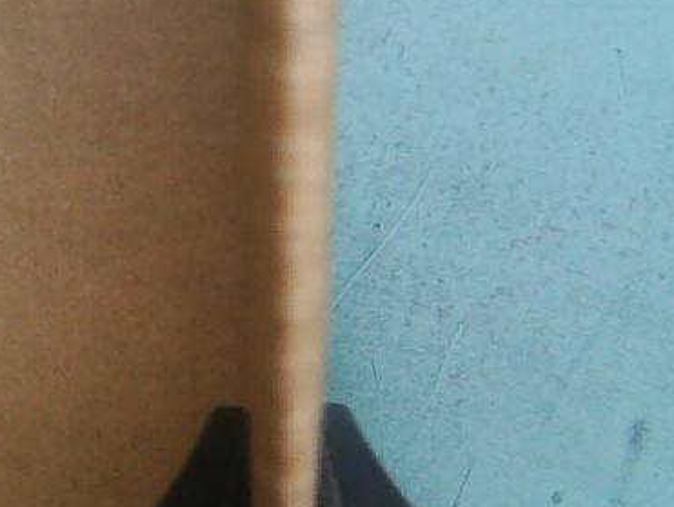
### Taking 10 centimeters as the threshold, is pixel [382, 389] beyond it from the camera?
yes

### Taking 14 centimeters as the threshold, is pixel [369, 264] beyond it from the camera?
yes

### the depth at pixel [556, 355]?
approximately 33.8 centimeters

### Quick sanity check: pixel [415, 71] more than 50 centimeters out from the camera?
no

